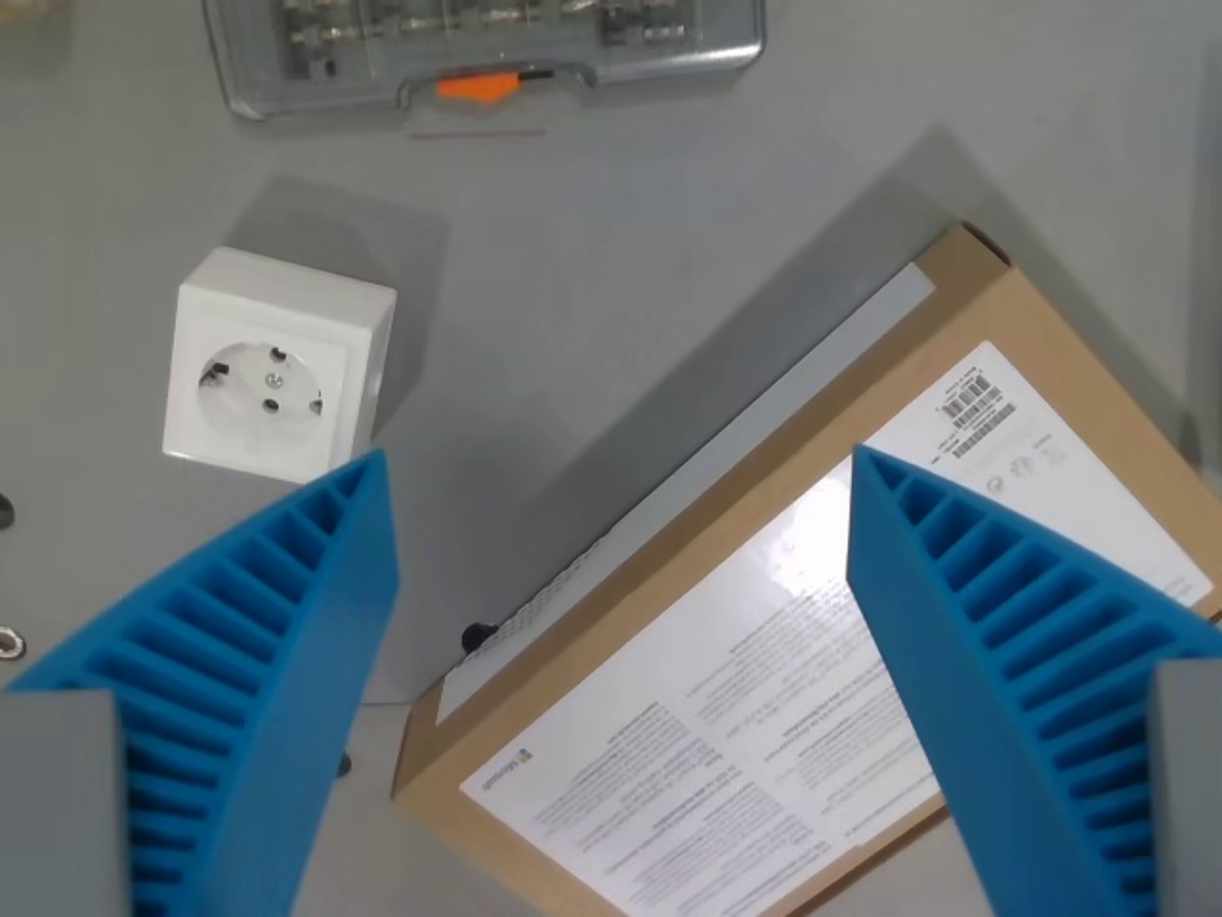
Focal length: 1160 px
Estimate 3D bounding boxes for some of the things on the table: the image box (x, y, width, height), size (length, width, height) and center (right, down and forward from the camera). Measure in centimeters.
- white power socket: [162, 248, 235, 235]; [6.4, 6.1, 5.0]; [-11.0, -3.2, 39.8] cm

